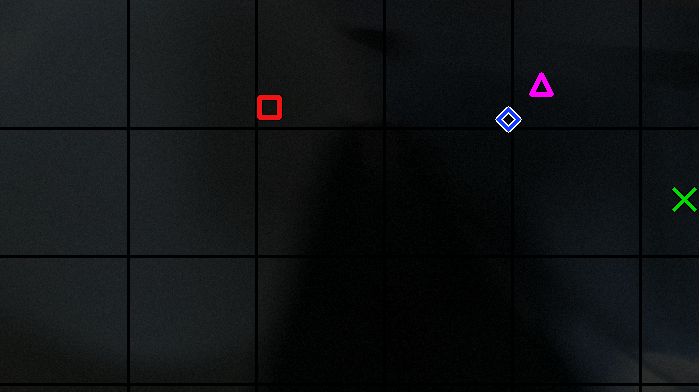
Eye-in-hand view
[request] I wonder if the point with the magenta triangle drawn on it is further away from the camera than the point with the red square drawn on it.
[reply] yes
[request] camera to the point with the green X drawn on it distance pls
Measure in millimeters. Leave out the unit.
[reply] 813
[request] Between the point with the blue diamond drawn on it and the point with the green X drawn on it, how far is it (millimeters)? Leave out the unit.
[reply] 268
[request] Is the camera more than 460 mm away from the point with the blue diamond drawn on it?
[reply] yes
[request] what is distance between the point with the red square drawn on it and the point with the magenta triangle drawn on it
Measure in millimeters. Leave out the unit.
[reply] 777
